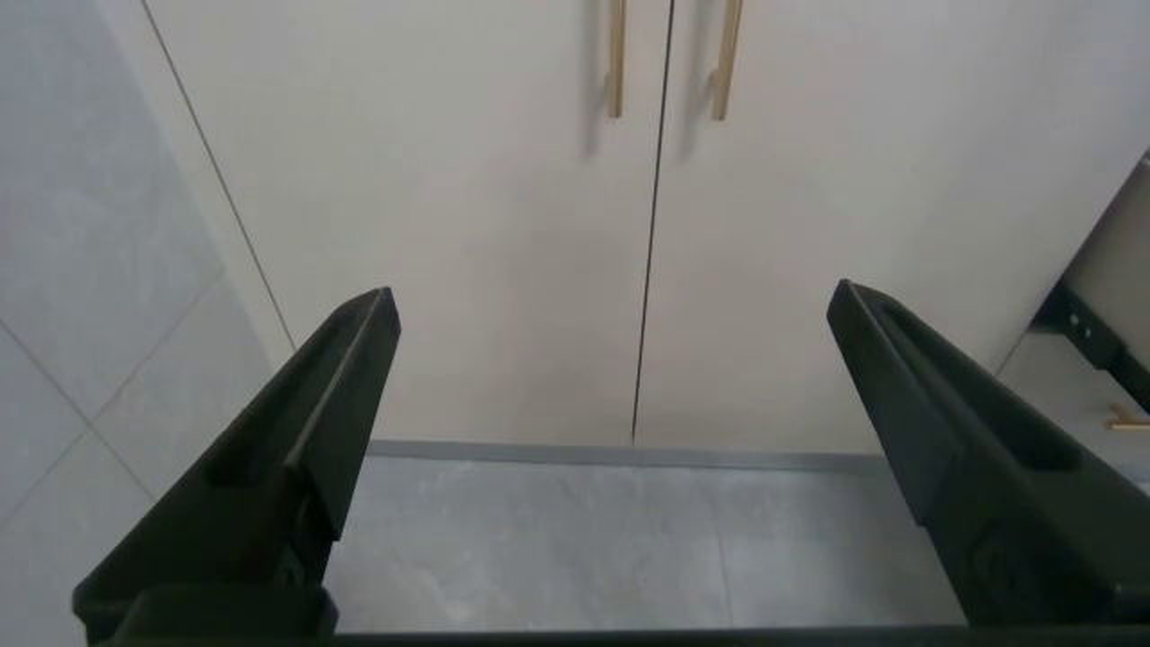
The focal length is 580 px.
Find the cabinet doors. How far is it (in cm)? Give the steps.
Location: (811, 270)
Opposite edges: (658, 227), (1091, 227)
Span in pixels = 1091 − 658 = 433 px
Real span ≈ 39.4 cm
Distance from the camera = focal length × real span ÷ span in pixels = 580 × 39.4 ÷ 433 = 52.8 cm
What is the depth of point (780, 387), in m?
0.68
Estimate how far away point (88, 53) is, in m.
0.44
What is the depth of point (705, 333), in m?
0.63
